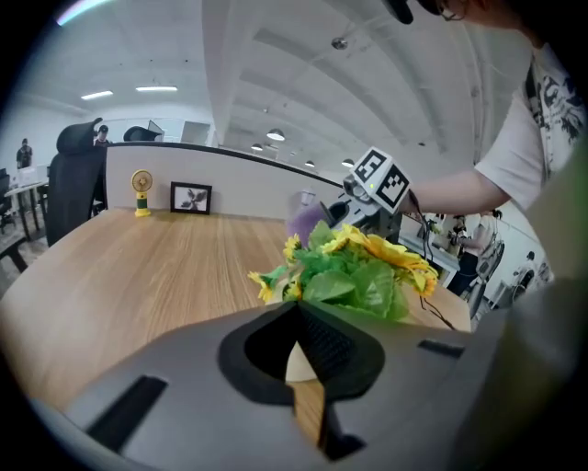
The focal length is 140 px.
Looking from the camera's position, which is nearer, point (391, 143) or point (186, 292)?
point (186, 292)

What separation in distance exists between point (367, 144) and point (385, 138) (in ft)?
2.760

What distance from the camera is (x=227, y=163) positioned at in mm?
466

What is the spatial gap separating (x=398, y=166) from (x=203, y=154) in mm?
576

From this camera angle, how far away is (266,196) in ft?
1.964

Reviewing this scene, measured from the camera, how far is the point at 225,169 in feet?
1.552

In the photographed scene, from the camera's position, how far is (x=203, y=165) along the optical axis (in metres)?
0.427

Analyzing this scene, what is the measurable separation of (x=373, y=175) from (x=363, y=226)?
0.085 metres

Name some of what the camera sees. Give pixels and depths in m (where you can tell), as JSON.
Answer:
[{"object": "small yellow fan", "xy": [141, 191]}, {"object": "low partition", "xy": [248, 184], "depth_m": 0.540}, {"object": "black office chair", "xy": [73, 170]}]

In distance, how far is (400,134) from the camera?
325.0 cm

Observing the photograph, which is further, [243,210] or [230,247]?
[243,210]

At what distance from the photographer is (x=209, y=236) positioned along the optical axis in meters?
0.340

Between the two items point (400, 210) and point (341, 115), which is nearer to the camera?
point (400, 210)

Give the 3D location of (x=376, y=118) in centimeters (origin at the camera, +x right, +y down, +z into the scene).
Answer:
(238.6, -339.0, 298.8)

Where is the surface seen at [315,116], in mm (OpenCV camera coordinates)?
(689, -3862, 3711)

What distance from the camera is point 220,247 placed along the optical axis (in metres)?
0.310

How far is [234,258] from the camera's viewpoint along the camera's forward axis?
28.9cm

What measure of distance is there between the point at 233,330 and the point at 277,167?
611 mm
